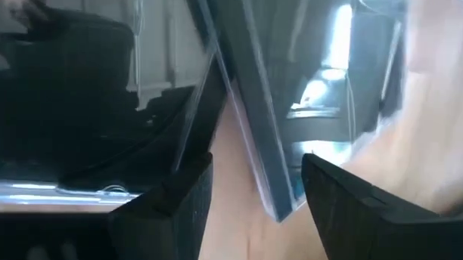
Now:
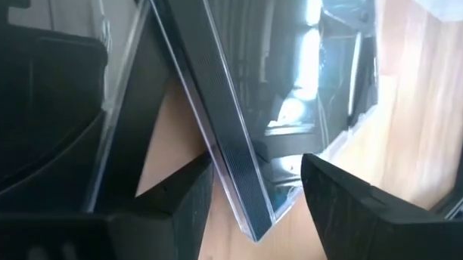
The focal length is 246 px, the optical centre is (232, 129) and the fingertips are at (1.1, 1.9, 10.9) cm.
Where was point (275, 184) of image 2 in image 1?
[295, 167]
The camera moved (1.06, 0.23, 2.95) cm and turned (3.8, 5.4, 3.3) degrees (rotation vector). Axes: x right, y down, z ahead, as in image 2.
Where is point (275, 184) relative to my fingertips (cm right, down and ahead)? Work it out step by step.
In image 1: (295, 167)
Lens distortion: small
Without the rotation = (295, 167) rotated by (-3.8, -5.4, -3.3) degrees = (274, 180)
Parallax in y = 180 - 184 = -4 px, too small to triangulate
Depth: about 12.6 cm
Right of the camera = (x - centre x) * depth / focal length = (275 - 232) * 12.6 / 246 = 2.2 cm
Down from the camera = (y - centre y) * depth / focal length = (184 - 129) * 12.6 / 246 = 2.8 cm
Offset = (right, down, depth) - fingertips = (2.2, 2.8, 12.6) - (1.1, 1.9, 10.9) = (1.1, 0.9, 1.7) cm
Between the fingers? maybe
